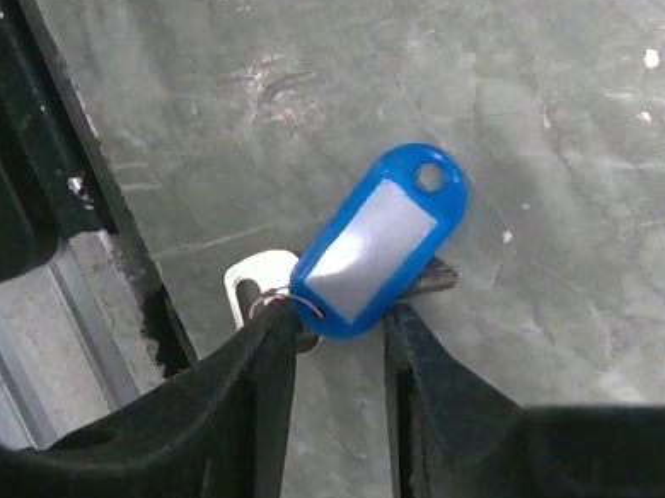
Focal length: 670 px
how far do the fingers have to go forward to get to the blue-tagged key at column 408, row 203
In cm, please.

0.9 cm.

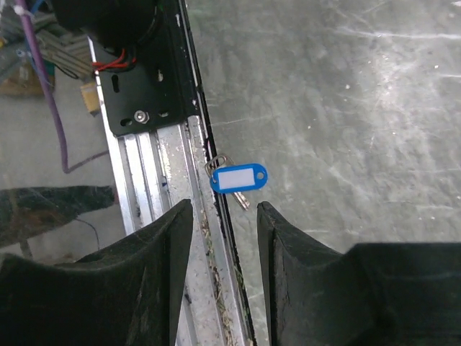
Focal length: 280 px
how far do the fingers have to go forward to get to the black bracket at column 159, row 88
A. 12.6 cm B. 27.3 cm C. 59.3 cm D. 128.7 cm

A.

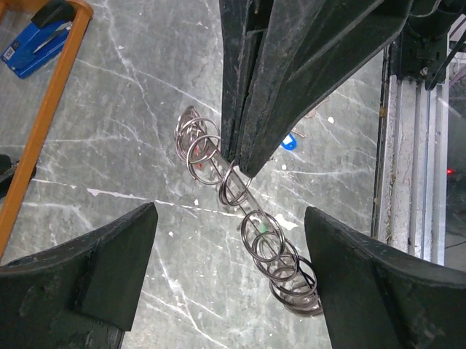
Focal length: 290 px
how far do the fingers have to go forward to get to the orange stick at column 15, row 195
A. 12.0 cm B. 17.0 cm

B.

